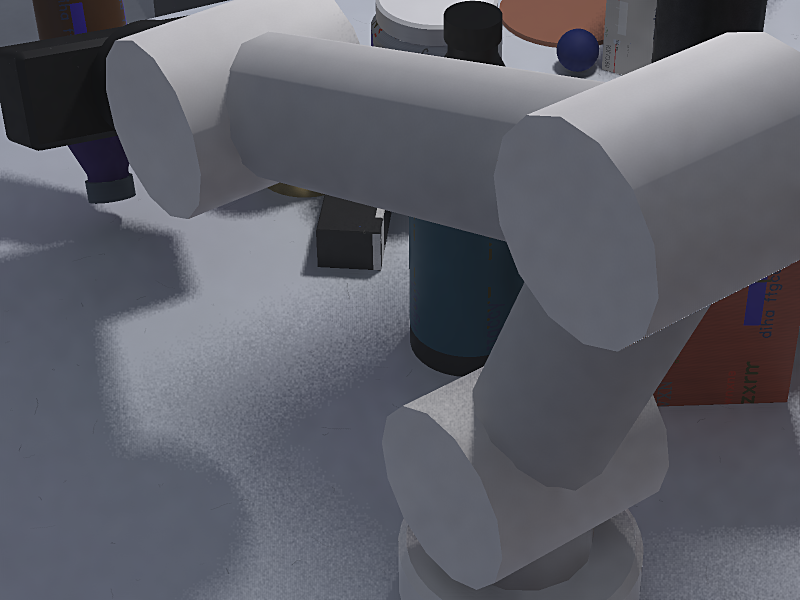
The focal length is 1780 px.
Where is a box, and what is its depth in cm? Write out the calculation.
Location: (351, 234)
Opposite edges: (316, 229), (385, 242)
Apparent span = sqrt((385 - 316)^2 + (242 - 229)^2) = 70 px
Real span: about 4.2 cm
Depth = focal length * real span / apparent span = 1780 * 4.2 / 70 = 106.8 cm
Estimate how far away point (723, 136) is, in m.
0.618
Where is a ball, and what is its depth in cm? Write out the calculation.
Location: (577, 50)
Opposite edges: (557, 50), (598, 50)
Apparent span = 598 - 557 = 41 px
Real span: about 2.9 cm
Depth = focal length * real span / apparent span = 1780 * 2.9 / 41 = 125.9 cm
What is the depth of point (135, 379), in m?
1.012
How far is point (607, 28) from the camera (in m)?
1.252
